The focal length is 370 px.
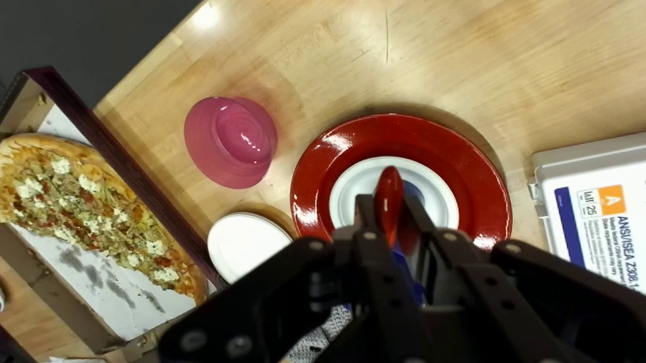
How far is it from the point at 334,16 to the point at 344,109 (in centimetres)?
9.8

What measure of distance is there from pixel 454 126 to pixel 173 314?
0.616 meters

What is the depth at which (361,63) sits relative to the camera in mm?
396

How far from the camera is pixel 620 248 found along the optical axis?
324 millimetres

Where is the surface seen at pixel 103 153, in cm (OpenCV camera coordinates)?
(-31.8, -4.0, 53.7)

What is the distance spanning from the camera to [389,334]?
76mm

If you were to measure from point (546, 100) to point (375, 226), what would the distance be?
1.004 feet

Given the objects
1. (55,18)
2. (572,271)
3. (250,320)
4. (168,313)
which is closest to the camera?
(250,320)

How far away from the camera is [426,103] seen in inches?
15.48

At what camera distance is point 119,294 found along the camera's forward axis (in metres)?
0.736

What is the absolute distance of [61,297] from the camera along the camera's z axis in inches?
31.34

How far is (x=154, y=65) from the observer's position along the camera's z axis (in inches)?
18.82

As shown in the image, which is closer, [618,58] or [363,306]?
[363,306]

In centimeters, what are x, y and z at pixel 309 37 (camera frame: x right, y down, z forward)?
(-1.5, -15.6, 39.9)

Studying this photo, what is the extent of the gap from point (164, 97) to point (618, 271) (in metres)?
0.540

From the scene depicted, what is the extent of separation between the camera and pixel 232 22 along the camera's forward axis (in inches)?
16.45

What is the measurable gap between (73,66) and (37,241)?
0.396m

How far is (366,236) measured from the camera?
0.418 ft

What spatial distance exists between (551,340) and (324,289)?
0.063 metres

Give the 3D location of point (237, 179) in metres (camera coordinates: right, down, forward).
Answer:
(-0.111, -0.002, 0.482)

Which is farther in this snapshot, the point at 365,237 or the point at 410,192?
the point at 410,192

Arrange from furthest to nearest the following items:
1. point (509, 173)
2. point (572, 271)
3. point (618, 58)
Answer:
point (509, 173)
point (618, 58)
point (572, 271)

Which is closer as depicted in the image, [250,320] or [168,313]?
[250,320]
